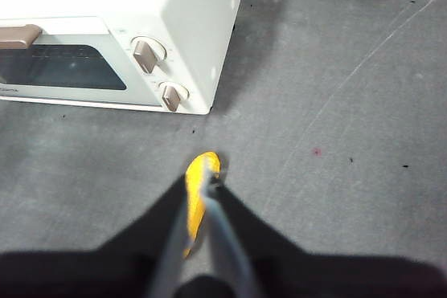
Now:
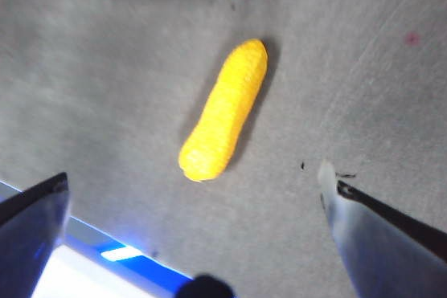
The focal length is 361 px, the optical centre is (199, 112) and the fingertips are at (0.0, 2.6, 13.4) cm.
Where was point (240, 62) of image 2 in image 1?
[199, 168]
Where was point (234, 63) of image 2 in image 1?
[194, 169]
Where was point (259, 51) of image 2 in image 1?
[213, 159]
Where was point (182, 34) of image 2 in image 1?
[154, 151]
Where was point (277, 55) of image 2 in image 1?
[227, 164]
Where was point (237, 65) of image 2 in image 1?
[196, 171]
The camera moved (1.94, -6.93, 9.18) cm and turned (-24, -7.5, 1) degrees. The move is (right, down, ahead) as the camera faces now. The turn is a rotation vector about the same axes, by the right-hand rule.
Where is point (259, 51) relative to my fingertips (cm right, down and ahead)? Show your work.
Same point in image 1: (213, 159)
Lens distortion: small
With the camera's turn undone = (213, 159) rotated by (24, 7.5, -1) degrees = (262, 3)
Shift in y = 3 - 51 = -48 px
Pixels from centre = 3 - 112 = -109 px
Depth = (focal length * move down - pixels from centre * move ahead) / shift = (361 * (-6.93) - (-109) * 9.18) / (-48) = (-2501.73 - (-1000.62)) / (-48) = -1501.11 / (-48) = 31.3 cm
Right of the camera = (x - centre x) * depth / focal length = (259 - 199) * 31.3 / 361 = 5.2 cm
Down from the camera = (y - centre y) * depth / focal length = (51 - 112) * 31.3 / 361 = -5.3 cm
Offset = (right, down, depth) - fingertips = (5.2, -5.3, 31.3) - (0.0, 2.6, 13.4) = (5.2, -7.9, 17.9) cm
If I closed now, would that point be between the fingertips? no
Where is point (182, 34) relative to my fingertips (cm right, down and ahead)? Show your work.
Same point in image 1: (154, 151)
Lens distortion: small
With the camera's turn undone = (154, 151) rotated by (24, 7.5, -1) degrees = (201, -4)
Shift in y = -4 - 34 = -38 px
Pixels from centre = -4 - 112 = -116 px
Depth = (focal length * move down - pixels from centre * move ahead) / shift = (361 * (-6.93) - (-116) * 9.18) / (-38) = (-2501.73 - (-1064.88)) / (-38) = -1436.85 / (-38) = 37.8 cm
Right of the camera = (x - centre x) * depth / focal length = (182 - 199) * 37.8 / 361 = -1.8 cm
Down from the camera = (y - centre y) * depth / focal length = (34 - 112) * 37.8 / 361 = -8.2 cm
Offset = (right, down, depth) - fingertips = (-1.8, -8.2, 37.8) - (0.0, 2.6, 13.4) = (-1.8, -10.8, 24.4) cm
If I closed now, would that point be between the fingertips? no
